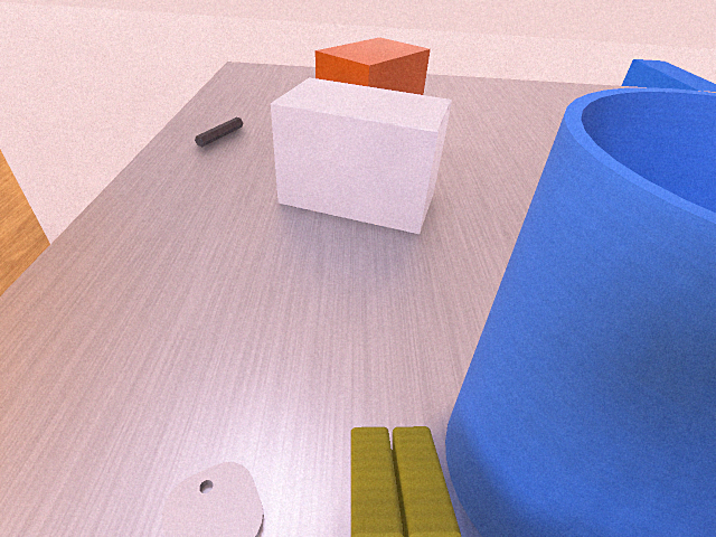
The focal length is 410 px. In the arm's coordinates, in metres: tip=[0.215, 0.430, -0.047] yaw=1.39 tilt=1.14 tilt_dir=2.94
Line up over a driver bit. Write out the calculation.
Driver bit: pixel (218, 132)
Where the gripper would land, going straight down: (378, 508)
Error right in the picture ≈ -0.113 m
Error up in the picture ≈ 0.272 m
Picture right, in the arm's axes = (cos(yaw), sin(yaw)) = (cos(1.39), sin(1.39)) = (0.180, 0.984)
Picture up, in the arm's axes = (-sin(yaw), cos(yaw)) = (-0.984, 0.180)
Move = error right × picture right + error up × picture up = -0.113 × (0.180, 0.984) + 0.272 × (-0.984, 0.180) = (-0.288, -0.062) m
Goal = tip + move = (0.215, 0.430) + (-0.288, -0.062) = (-0.073, 0.368) m
Distance to move = √((-0.288)² + (-0.062)²) = 0.295 m
Already lined up (within 0.02 m)? 0.295 ≥ 0.02, so no
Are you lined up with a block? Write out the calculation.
Block: pixel (358, 151)
Where the gripper would land, going straight down: (378, 508)
Error right in the picture ≈ -0.005 m
Error up in the picture ≈ 0.161 m
Picture right, in the arm's axes = (cos(yaw), sin(yaw)) = (cos(1.39), sin(1.39)) = (0.180, 0.984)
Picture up, in the arm's axes = (-sin(yaw), cos(yaw)) = (-0.984, 0.180)
Move = error right × picture right + error up × picture up = -0.005 × (0.180, 0.984) + 0.161 × (-0.984, 0.180) = (-0.159, 0.024) m
Goal = tip + move = (0.215, 0.430) + (-0.159, 0.024) = (0.056, 0.454) m
Distance to move = √((-0.159)² + 0.024²) = 0.161 m
Lined up (within 0.02 m)? 0.161 ≥ 0.02, so no
